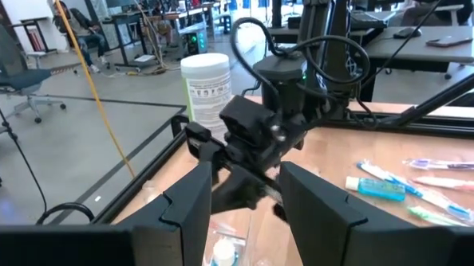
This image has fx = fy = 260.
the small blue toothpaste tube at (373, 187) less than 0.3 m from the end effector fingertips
Nope.
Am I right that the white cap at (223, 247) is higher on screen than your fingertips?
Nope.
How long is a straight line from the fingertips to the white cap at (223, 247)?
About 32.6 cm from the white cap at (223, 247).
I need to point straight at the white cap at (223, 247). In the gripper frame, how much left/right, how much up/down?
The in-plane displacement from the gripper axis to the white cap at (223, 247) amounts to 0.7 cm left and 25.2 cm down.
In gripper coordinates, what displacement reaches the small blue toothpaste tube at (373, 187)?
It's 25.5 cm right, 19.9 cm down and 28.6 cm forward.
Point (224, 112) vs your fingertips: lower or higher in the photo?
Point (224, 112) is higher in the photo.
